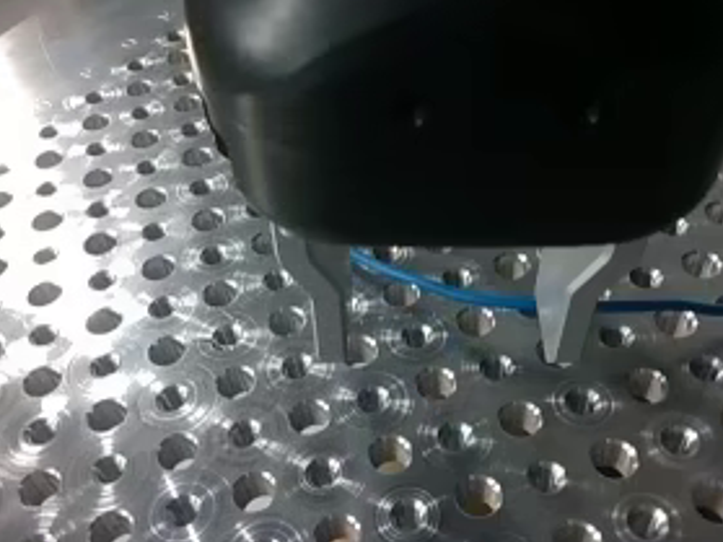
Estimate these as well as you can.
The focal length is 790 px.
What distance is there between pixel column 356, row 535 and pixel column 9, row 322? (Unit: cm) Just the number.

10.5

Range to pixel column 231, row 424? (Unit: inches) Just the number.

6.7

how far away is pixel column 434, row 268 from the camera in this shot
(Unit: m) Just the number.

0.195

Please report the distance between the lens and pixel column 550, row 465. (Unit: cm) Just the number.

15.5

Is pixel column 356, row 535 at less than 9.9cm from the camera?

No

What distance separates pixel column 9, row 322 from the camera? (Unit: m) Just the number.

0.198

